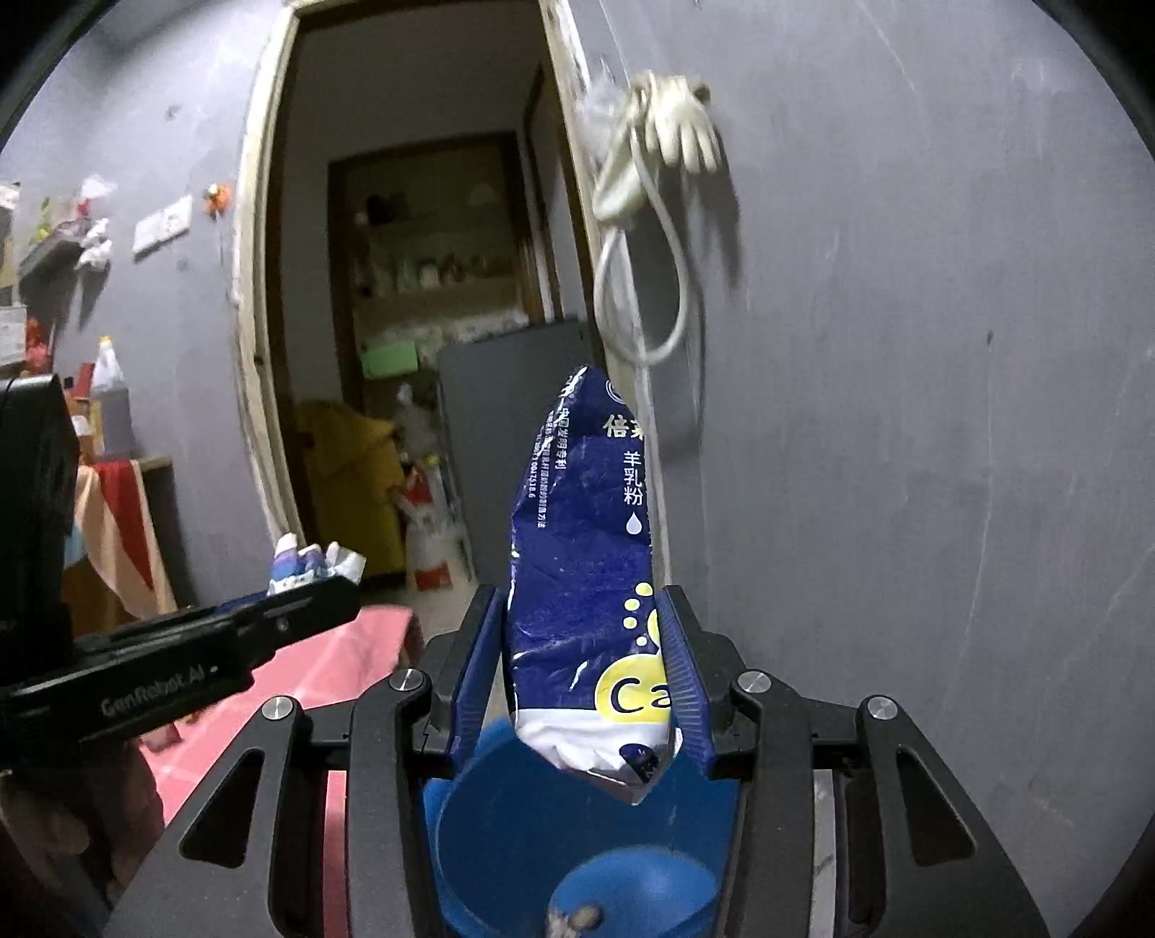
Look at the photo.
How about the long blue milk-powder bag, does it exceed 1.9 centimetres across?
Answer: Yes
So how far away from us is the long blue milk-powder bag in this picture?
Answer: 10.7 centimetres
Work out how far the blue bucket is from the camera's viewpoint.
Answer: 34.6 centimetres
